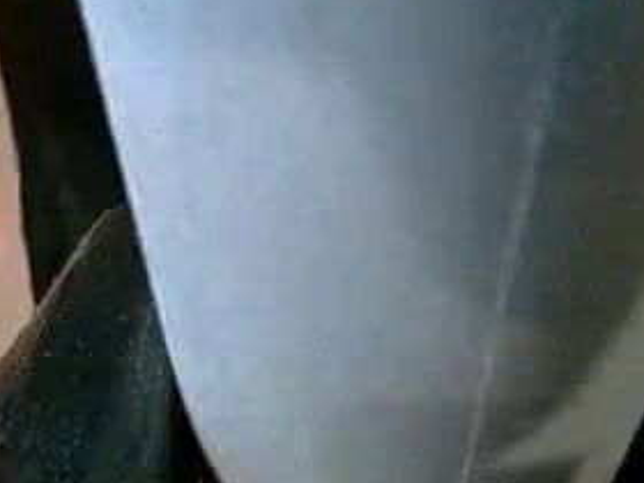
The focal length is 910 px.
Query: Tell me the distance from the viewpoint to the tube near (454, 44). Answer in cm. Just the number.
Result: 4.3
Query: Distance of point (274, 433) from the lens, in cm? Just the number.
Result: 6.9
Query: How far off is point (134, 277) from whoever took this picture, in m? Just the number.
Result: 0.080
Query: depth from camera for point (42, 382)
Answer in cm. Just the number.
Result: 7.0
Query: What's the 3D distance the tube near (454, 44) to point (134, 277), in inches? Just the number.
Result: 1.7
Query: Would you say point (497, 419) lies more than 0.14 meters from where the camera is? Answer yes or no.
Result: no
